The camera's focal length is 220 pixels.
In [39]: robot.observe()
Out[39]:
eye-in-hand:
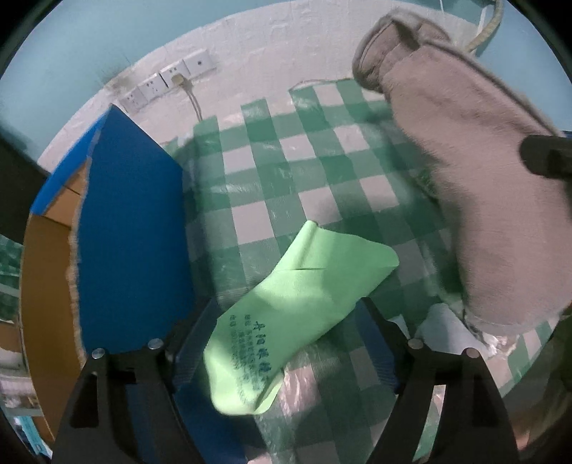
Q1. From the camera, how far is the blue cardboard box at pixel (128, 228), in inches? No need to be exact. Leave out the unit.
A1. 4

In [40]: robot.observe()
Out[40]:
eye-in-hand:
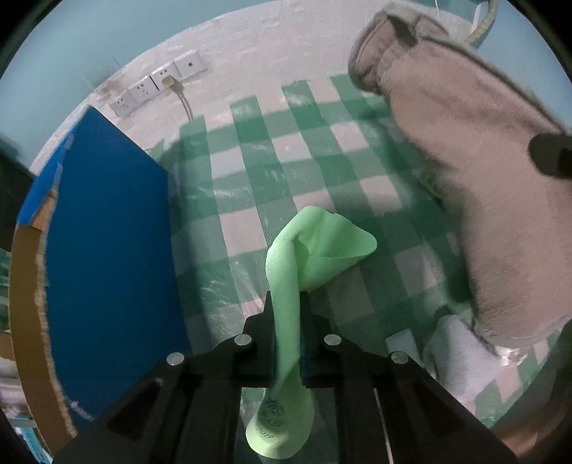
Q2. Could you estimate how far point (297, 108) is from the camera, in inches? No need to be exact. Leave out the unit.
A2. 8

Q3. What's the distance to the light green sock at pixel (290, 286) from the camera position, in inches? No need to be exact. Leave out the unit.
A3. 4

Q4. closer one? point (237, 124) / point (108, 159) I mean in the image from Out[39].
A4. point (108, 159)

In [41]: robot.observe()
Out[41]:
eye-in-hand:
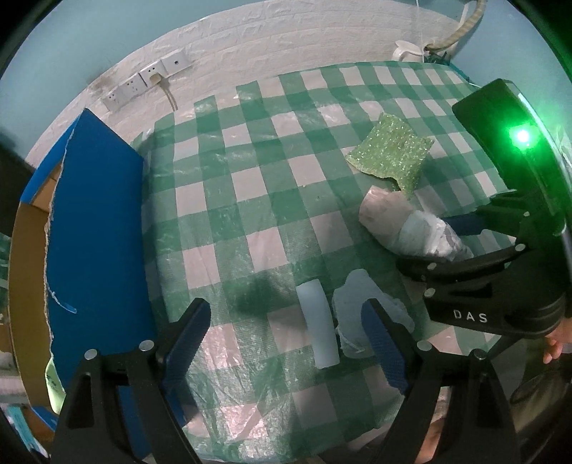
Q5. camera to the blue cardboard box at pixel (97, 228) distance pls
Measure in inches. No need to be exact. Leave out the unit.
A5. 5

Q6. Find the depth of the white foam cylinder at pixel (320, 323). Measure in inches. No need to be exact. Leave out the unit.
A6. 6

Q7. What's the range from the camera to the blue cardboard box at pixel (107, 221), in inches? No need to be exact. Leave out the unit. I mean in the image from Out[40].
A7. 4

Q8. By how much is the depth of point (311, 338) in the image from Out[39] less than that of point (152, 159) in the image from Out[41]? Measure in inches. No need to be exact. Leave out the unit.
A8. 3

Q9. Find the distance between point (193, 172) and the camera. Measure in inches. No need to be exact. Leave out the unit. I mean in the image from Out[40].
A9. 7

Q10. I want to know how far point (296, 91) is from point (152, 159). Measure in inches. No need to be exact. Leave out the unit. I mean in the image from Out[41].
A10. 8

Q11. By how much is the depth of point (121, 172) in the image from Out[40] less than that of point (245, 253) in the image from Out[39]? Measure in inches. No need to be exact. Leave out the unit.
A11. 2

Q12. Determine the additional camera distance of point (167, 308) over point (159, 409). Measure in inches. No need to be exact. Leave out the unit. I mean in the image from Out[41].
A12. 5

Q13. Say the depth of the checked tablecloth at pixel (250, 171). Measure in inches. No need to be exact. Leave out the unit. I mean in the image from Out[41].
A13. 8

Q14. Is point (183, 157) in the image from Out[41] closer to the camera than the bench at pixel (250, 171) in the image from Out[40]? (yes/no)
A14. no

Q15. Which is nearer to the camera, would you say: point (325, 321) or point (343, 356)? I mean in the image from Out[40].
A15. point (343, 356)

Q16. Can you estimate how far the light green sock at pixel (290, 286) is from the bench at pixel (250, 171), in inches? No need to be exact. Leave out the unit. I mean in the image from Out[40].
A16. 5

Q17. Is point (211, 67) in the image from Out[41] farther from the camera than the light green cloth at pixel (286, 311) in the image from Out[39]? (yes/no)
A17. yes

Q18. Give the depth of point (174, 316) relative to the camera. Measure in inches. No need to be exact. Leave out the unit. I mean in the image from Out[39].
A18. 5

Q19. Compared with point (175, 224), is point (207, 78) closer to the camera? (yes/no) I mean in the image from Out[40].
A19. no

